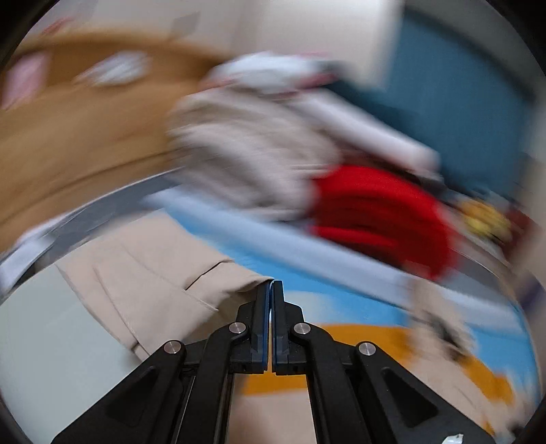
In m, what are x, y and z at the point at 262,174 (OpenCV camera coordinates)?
(-0.026, -0.173, 0.610)

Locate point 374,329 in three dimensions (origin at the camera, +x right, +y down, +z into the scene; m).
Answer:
(0.217, 0.205, 0.375)

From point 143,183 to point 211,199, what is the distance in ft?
0.903

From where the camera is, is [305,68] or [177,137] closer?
[305,68]

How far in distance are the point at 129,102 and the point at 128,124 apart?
77 mm

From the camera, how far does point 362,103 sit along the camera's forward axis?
0.609 meters

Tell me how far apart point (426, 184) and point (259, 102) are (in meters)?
0.642

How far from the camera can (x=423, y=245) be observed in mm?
545

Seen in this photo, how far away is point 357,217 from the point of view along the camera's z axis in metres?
0.597

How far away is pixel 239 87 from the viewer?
0.602 m

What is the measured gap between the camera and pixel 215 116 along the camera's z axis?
663mm

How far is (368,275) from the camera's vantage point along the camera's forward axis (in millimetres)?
520

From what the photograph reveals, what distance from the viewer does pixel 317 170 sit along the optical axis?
62.3 cm

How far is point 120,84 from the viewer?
15.82 inches

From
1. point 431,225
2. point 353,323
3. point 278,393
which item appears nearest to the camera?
point 278,393

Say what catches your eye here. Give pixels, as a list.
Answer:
- wooden floor (68, 137)

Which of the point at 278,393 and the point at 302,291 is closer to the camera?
the point at 278,393

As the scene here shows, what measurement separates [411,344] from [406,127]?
27.84 inches
